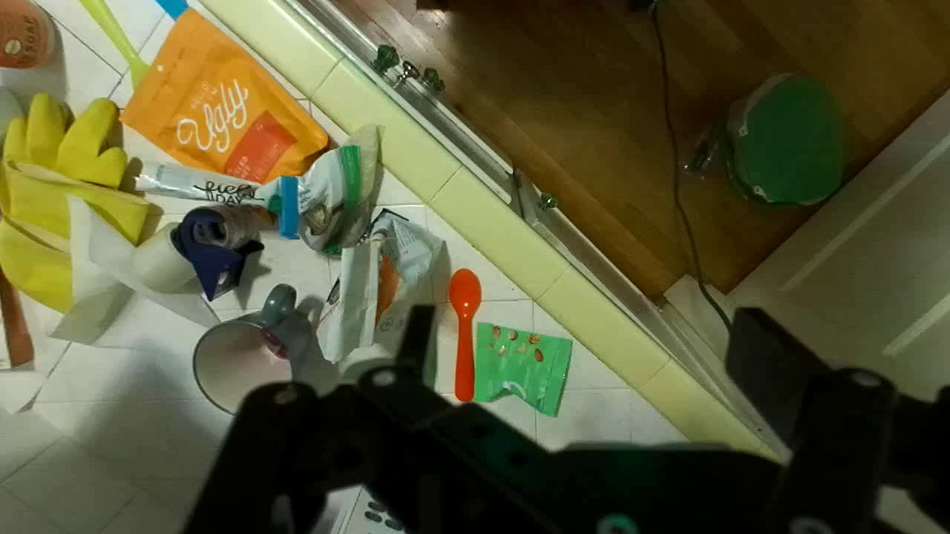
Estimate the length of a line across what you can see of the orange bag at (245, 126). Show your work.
True size: about 18.1 cm
Endpoints: (153, 63), (306, 169)
Size in the image = sqrt((306 - 153)^2 + (169 - 63)^2) = 186 px
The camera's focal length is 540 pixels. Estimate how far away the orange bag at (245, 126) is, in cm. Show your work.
Distance = focal length * true size / size in the image = 540 * 18.1 / 186 = 52.5 cm
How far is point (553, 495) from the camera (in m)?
0.07
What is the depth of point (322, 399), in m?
0.12
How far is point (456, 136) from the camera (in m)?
0.70
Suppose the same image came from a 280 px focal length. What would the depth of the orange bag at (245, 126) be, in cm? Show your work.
Distance = focal length * true size / size in the image = 280 * 18.1 / 186 = 27.2 cm
